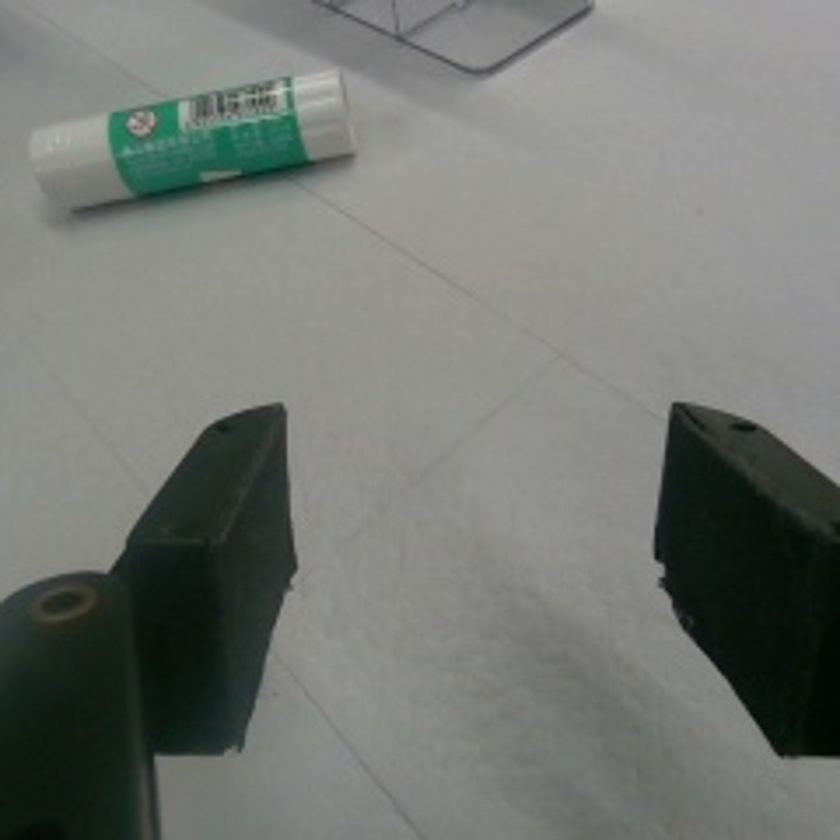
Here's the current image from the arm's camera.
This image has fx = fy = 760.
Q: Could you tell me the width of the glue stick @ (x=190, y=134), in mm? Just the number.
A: 24
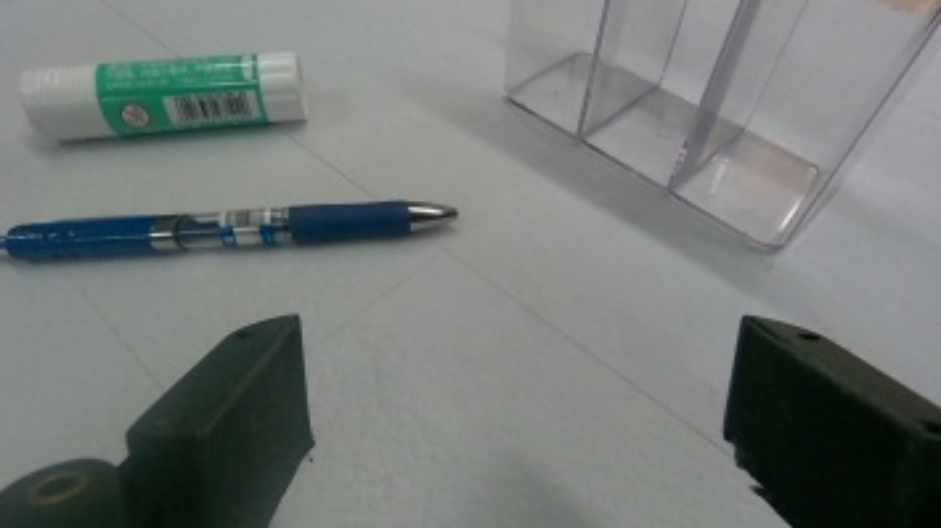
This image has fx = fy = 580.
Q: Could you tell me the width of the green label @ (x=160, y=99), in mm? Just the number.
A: 25
